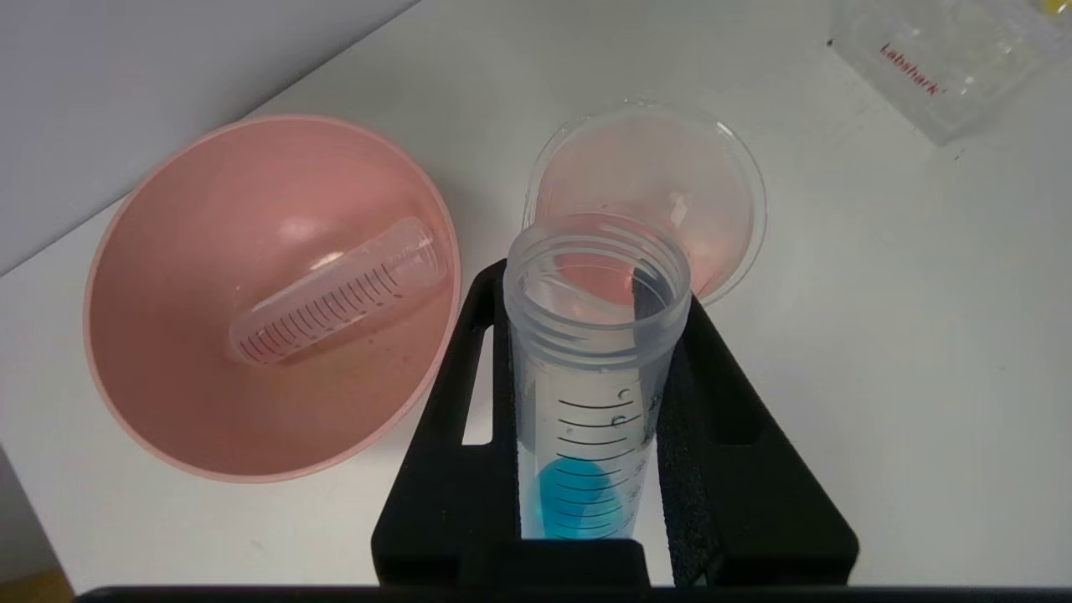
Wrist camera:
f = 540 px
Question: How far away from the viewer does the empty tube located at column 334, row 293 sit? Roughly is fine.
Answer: The depth is 24 centimeters.

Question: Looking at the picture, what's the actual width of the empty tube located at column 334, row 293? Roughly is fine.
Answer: About 3 centimeters across.

